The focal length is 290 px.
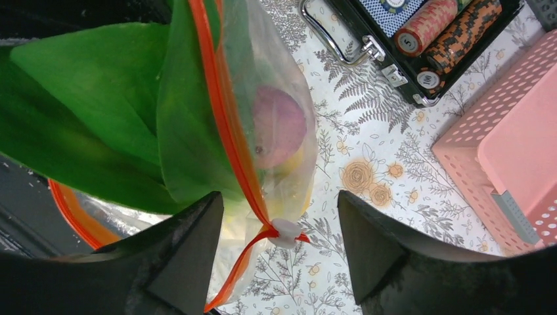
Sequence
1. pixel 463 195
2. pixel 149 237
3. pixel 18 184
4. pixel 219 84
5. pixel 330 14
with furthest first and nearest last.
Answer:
pixel 463 195 → pixel 330 14 → pixel 18 184 → pixel 219 84 → pixel 149 237

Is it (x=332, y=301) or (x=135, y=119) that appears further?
(x=332, y=301)

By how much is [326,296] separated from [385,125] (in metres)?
0.233

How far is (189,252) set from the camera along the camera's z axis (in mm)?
97

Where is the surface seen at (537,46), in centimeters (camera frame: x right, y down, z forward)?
(36.4, -16.2, 40.0)

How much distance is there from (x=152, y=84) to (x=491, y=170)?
0.347 m

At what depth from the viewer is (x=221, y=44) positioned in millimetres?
104

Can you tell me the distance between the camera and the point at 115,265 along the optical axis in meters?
0.055

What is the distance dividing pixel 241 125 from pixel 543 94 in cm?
51.7

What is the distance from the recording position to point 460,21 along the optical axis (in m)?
0.346

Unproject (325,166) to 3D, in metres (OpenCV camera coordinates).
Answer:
(0.055, 0.007, 0.352)

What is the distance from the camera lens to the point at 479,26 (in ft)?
1.138

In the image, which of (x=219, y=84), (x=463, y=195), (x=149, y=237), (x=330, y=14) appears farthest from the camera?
(x=463, y=195)

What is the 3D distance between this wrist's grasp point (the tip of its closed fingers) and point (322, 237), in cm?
22.7

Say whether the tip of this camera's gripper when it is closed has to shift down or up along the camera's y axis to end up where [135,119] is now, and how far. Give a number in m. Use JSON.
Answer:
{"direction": "up", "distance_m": 0.034}

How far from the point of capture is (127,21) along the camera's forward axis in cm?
11.2

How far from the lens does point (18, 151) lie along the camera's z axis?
97 mm

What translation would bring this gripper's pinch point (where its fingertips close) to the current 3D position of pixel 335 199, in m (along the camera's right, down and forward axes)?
(0.070, 0.031, 0.208)

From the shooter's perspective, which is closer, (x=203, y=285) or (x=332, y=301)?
(x=203, y=285)

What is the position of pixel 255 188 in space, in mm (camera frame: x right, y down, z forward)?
(-12, 13, 131)

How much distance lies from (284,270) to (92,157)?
279mm

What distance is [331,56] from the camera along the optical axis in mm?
349

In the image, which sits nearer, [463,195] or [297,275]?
[297,275]

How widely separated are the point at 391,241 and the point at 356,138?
29.4cm

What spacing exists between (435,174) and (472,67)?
0.525 feet

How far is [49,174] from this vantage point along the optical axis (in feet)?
0.333

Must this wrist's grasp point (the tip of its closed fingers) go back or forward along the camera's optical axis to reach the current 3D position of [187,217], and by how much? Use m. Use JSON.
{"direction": "back", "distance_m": 0.047}
